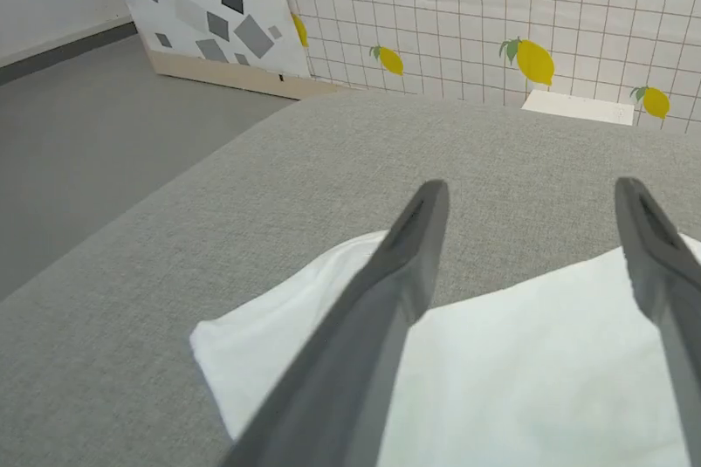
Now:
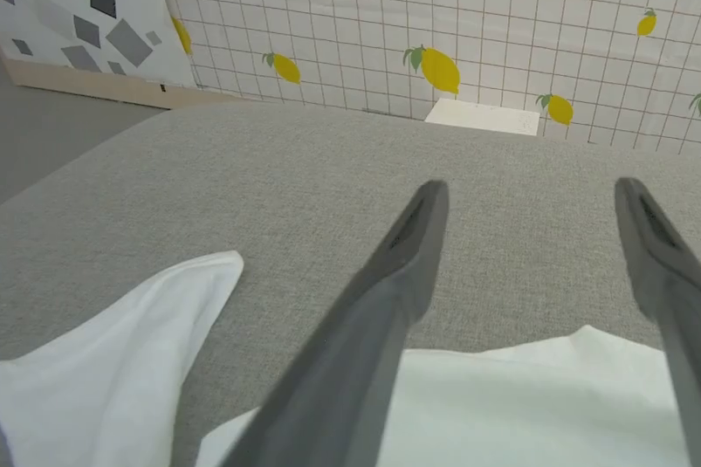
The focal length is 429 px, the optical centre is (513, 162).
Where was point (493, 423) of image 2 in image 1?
[657, 412]
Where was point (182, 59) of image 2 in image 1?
[298, 52]
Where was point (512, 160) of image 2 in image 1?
[637, 153]
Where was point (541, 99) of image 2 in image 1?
[636, 92]
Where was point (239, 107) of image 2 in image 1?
[371, 97]
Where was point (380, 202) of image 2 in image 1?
[515, 189]
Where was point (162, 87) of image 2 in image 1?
[281, 77]
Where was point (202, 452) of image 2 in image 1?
[396, 411]
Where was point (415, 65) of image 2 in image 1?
[511, 56]
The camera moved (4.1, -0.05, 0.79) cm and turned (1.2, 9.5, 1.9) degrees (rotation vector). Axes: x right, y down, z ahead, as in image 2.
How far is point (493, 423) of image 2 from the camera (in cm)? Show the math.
In image 1: (657, 412)
Lens distortion: small
With the camera's turn undone = (657, 412) rotated by (-1.2, -9.5, -1.9) degrees = (591, 410)
Disparity in x = 591 - 493 = 98 px
Pixels from centre = 591 - 513 = 78 px
Depth = (focal length × move right - pixels from centre × move ahead) / disparity = (429 × 4.1 - 78 × 0.79) / 98 = (1758.9 - 61.62) / 98 = 1697.28 / 98 = 17.3 cm
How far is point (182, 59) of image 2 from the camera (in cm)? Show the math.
In image 1: (298, 52)
Lens distortion: too large to triangulate
Estimated depth ≈ 92.4 cm
